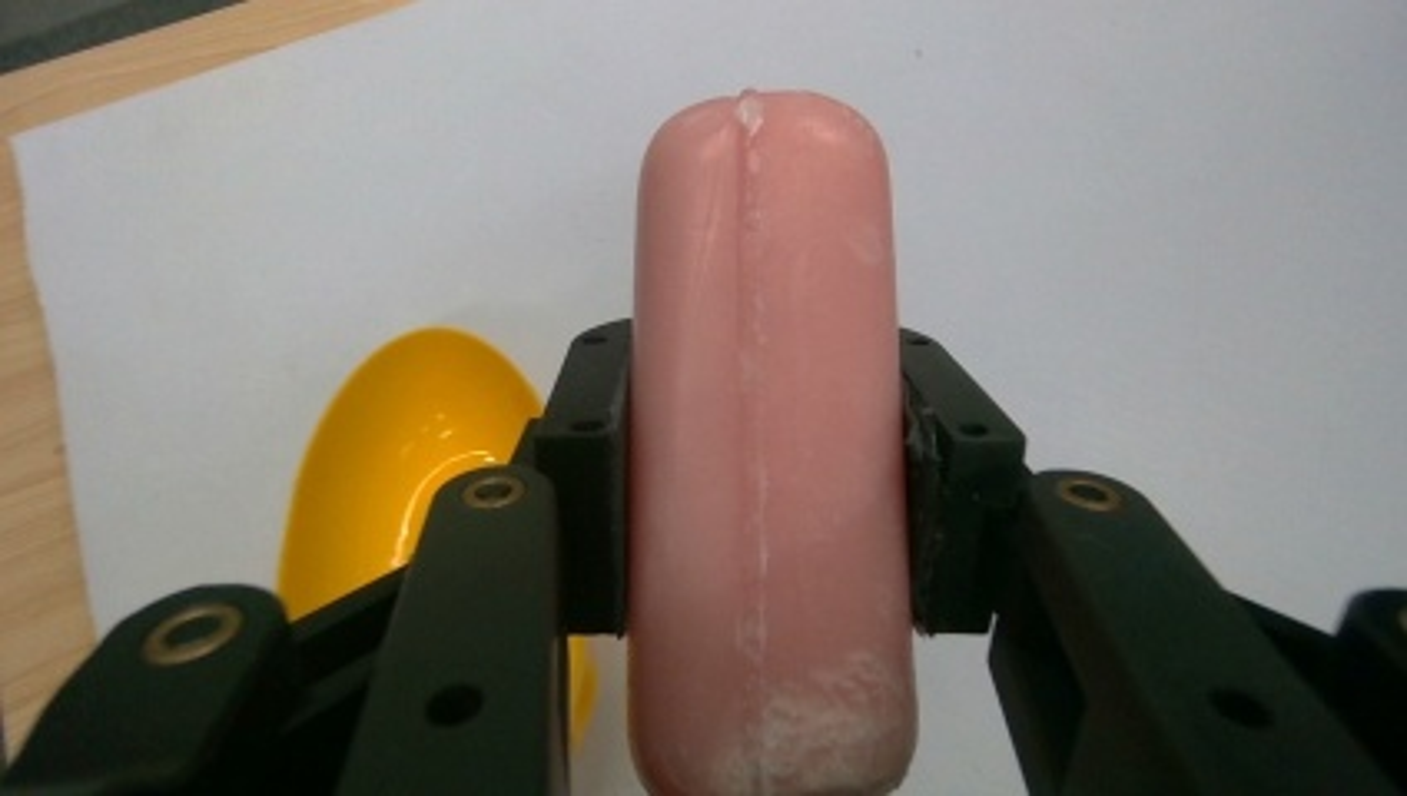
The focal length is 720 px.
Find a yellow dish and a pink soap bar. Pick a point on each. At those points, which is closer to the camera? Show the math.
Yellow dish: at (433, 409), depth ≈ 20.2 cm
Pink soap bar: at (768, 555), depth ≈ 7.3 cm
Compare the depths: 7.3 < 20.2
Closer: pink soap bar
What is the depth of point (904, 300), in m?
0.263
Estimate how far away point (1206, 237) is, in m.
0.274
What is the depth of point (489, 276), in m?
0.267
